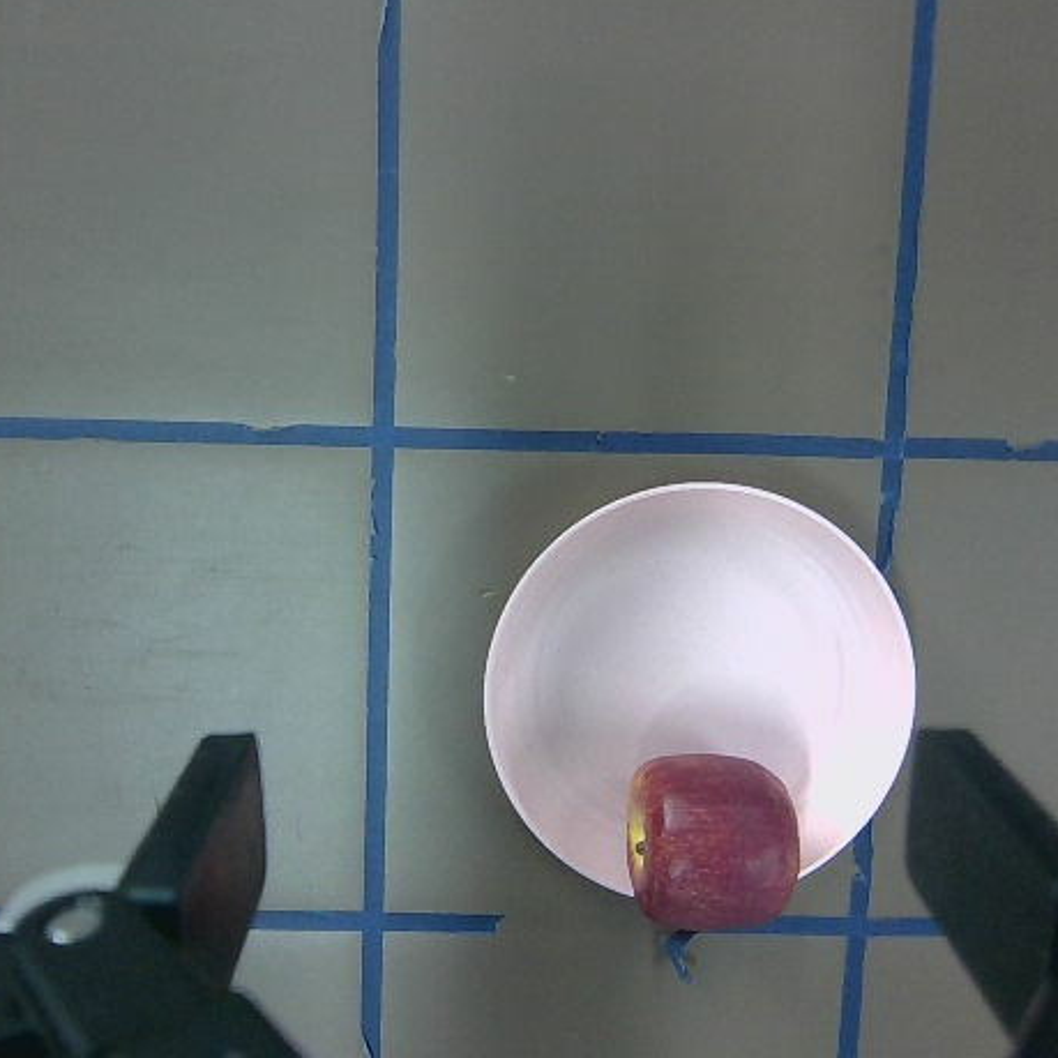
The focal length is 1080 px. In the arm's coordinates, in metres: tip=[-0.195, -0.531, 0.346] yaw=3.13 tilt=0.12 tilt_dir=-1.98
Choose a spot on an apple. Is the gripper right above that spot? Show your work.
Apple: pixel (713, 826)
Spot straight below the gripper: (512, 514)
Offset right in the picture ≈ 0.079 m
Offset up in the picture ≈ -0.125 m
Picture right, in the arm's axes = (cos(yaw), sin(yaw)) = (cos(3.13), sin(3.13)) = (-1.000, 0.012)
Picture up, in the arm's axes = (-sin(yaw), cos(yaw)) = (-0.012, -1.000)
Move = offset right × picture right + offset up × picture up = 0.079 × (-1.000, 0.012) + (-0.125) × (-0.012, -1.000) = (-0.077, 0.126) m
New position = tip + move = (-0.195, -0.531) + (-0.077, 0.126) = (-0.272, -0.405) m
Distance to move = √((-0.077)² + 0.126²) = 0.148 m
Lined up (within 0.02 m)? 0.148 ≥ 0.02, so no
